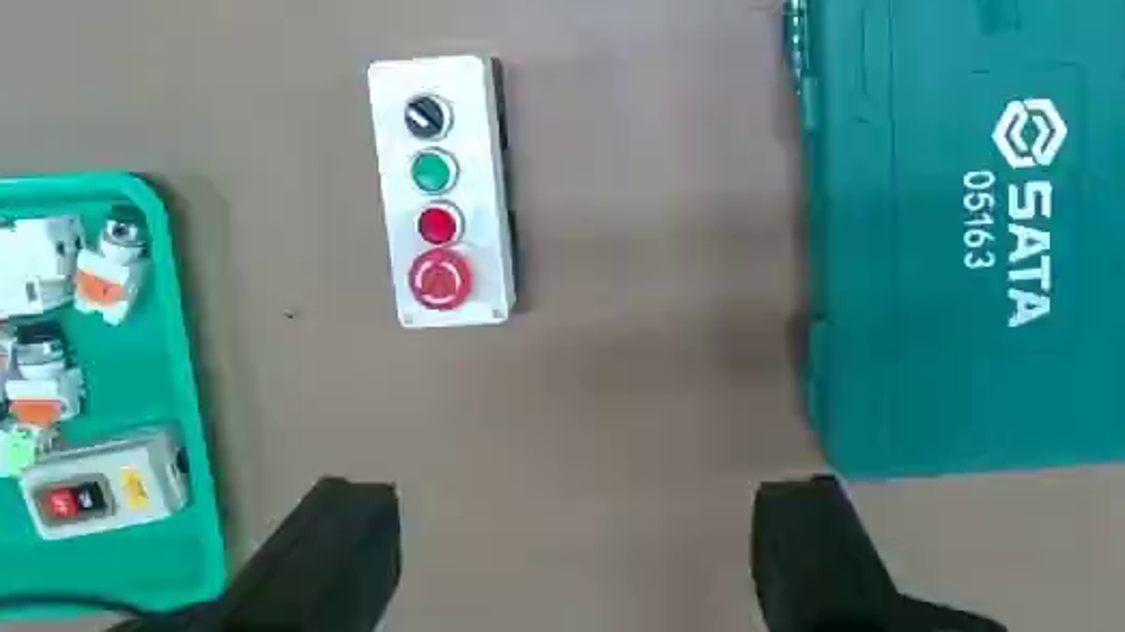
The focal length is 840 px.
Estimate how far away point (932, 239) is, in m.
0.515
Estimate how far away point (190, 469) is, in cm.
61.7
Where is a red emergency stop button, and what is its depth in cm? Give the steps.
Position in the image: (437, 278)
Edge pixels: (409, 278), (472, 278)
Size in the image = 472 - 409 = 63 px
Real size ≈ 3.8 cm
Distance from the camera = focal length * real size / size in the image = 840 * 3.8 / 63 = 50.7 cm
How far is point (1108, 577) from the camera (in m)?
0.637
